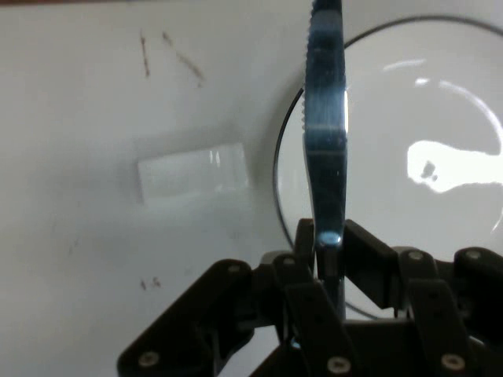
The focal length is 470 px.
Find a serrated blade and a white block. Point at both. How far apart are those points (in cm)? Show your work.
Serrated blade: at (324, 118), depth ≈ 14.0 cm
White block: at (193, 173), depth ≈ 30.5 cm
Gap across the image ≈ 6.0 cm
Depth gap = 30.5 − 14.0 = 16.5 cm
Distance = √(gap across the image² + depth gap²) = √(6.0² + 16.5²) = 17.6 cm
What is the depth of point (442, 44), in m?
0.30
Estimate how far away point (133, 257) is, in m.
0.33
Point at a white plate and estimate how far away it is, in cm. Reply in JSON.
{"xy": [425, 165], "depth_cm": 30.9}
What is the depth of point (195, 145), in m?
0.32
